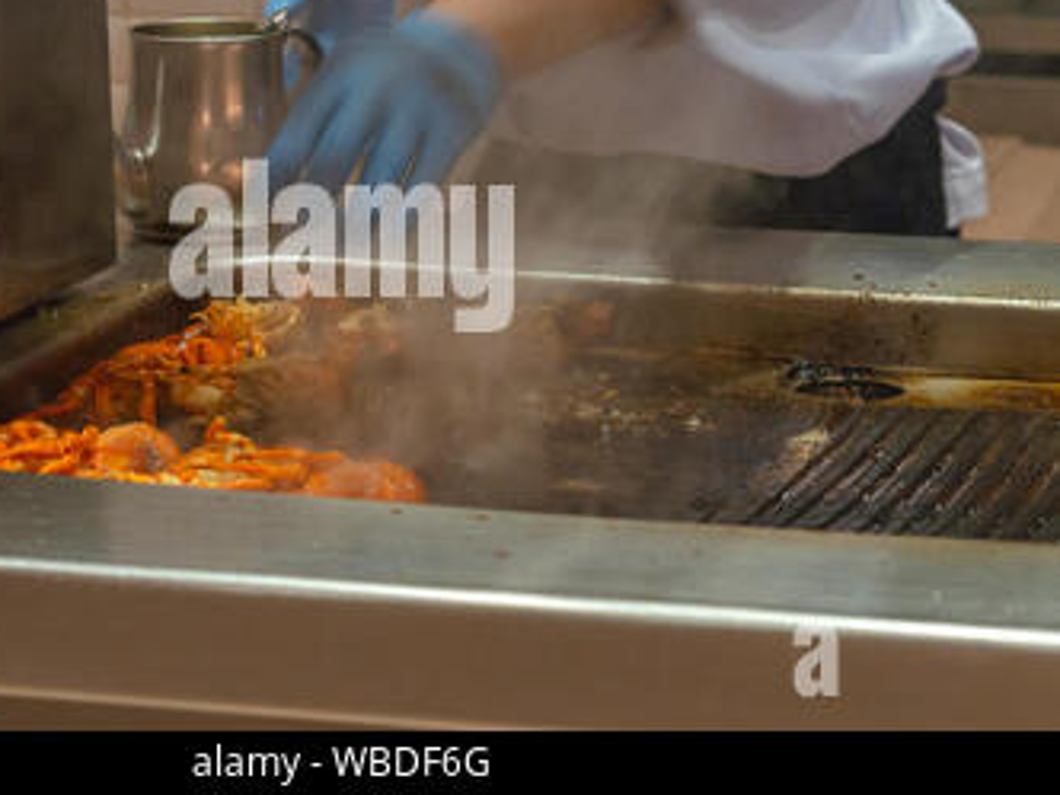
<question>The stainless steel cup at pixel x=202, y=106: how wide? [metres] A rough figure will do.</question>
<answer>Best guess: 0.1 m.</answer>
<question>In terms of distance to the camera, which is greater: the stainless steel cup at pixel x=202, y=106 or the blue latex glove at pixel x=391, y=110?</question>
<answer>The stainless steel cup lies farther out.</answer>
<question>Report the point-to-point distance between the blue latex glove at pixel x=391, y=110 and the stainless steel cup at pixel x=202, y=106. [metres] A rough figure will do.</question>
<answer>Approximately 0.4 m.</answer>
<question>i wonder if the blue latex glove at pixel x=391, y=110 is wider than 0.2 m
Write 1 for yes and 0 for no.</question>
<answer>0</answer>
